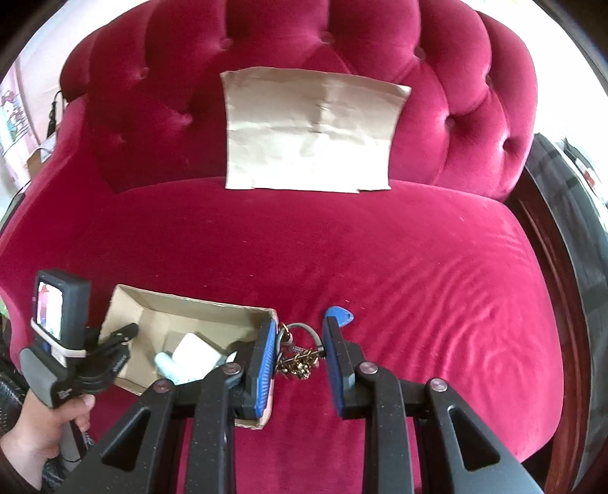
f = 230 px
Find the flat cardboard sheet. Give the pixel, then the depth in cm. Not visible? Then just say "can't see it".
(312, 129), 37.2 cm
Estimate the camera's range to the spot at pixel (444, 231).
Estimated at 35.8 cm.
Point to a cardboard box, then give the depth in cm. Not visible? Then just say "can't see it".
(182, 306), 24.6 cm
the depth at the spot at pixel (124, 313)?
24.1 cm or so.
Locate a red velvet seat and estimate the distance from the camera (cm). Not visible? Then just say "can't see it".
(418, 285), 30.7 cm
